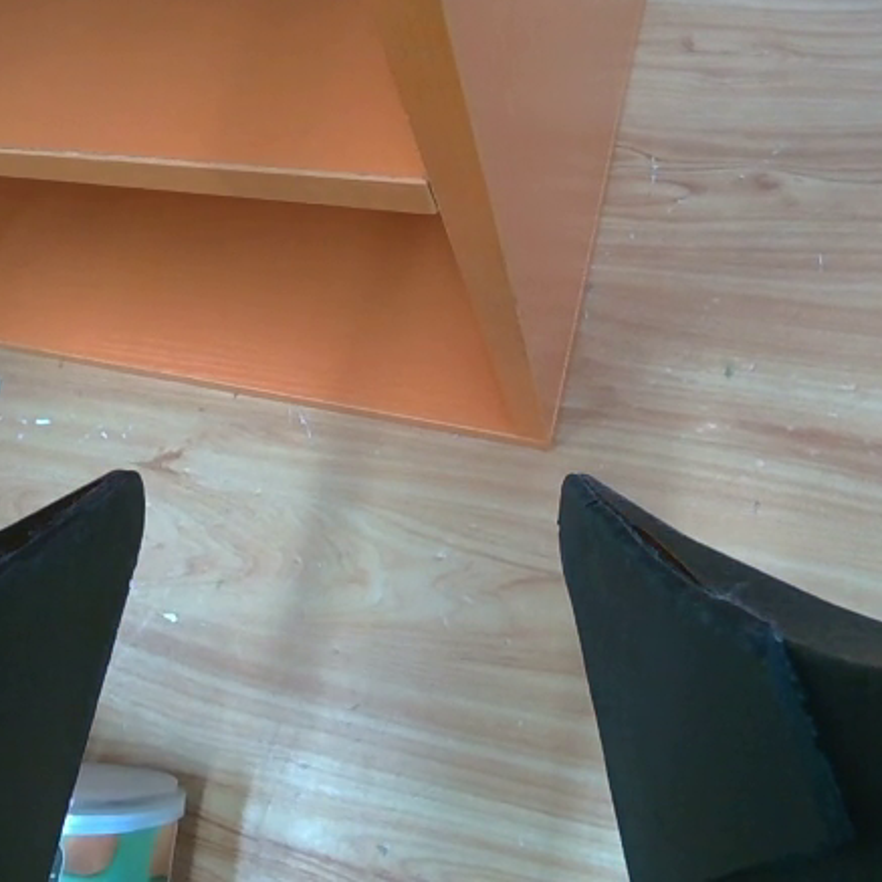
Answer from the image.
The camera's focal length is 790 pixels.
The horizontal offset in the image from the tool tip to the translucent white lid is eighty-three millimetres to the left.
